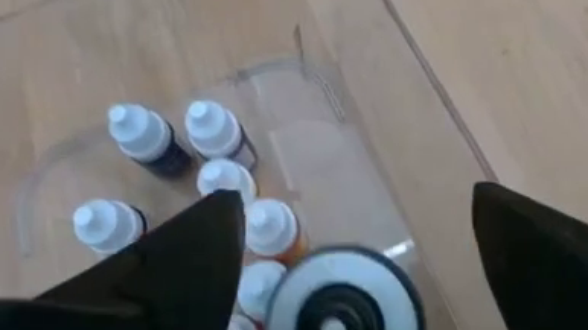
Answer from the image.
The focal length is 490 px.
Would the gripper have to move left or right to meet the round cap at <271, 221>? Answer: Left!
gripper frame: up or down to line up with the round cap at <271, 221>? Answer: Down
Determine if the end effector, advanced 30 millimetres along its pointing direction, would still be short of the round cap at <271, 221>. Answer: yes
